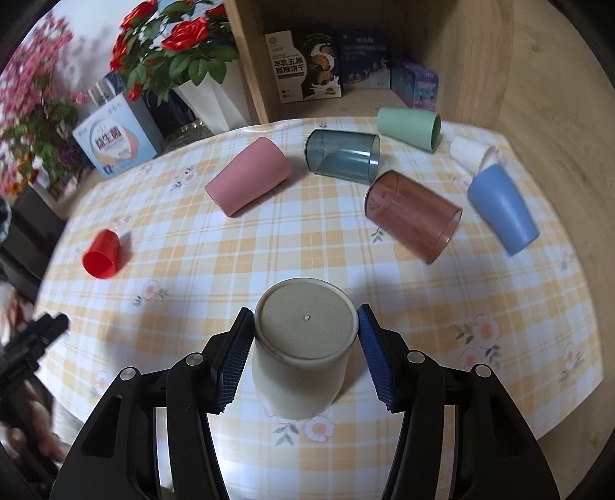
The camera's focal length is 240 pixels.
Compared with the cream cup at 303,346, is the spot at pixel 383,149 farther from the camera?
Answer:
Yep.
How much farther off is the rose pot at 211,103 than the spot at pixel 407,305? In inches, please.
Answer:
Roughly 6.4 inches.
Give the depth of the tablecloth at 499,292 relative to the camera. In inches, please.
Answer:
It's about 8.0 inches away.
Depth to the spot at pixel 214,316, please. In inches, please.
Answer:
It's about 9.6 inches away.
Range to the spot at pixel 439,259? In inches, please.
Answer:
Estimated at 9.4 inches.
